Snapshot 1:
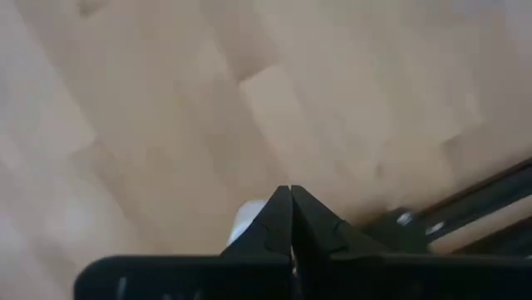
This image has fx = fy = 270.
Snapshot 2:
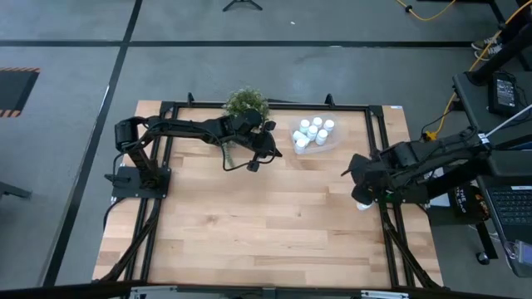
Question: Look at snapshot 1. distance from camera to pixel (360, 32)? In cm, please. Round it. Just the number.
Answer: 24

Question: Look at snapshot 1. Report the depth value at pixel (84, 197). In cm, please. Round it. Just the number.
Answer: 27

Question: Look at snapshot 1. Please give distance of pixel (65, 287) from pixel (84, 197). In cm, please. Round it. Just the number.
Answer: 11

